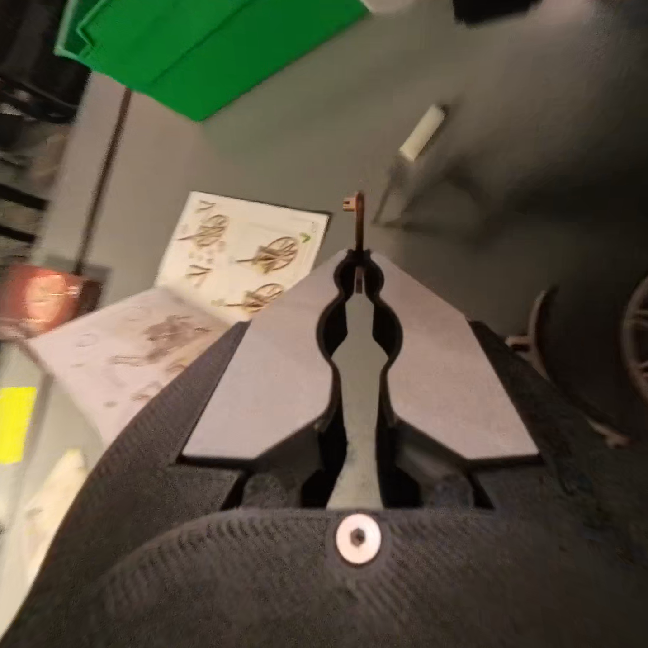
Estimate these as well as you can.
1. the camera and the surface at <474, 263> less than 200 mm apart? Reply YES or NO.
YES
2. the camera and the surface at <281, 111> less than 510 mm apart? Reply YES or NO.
YES
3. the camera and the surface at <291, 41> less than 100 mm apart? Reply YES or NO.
NO
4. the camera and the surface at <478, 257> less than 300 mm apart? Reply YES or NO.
YES
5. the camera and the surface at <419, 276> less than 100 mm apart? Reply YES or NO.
NO
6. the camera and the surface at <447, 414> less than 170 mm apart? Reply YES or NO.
YES
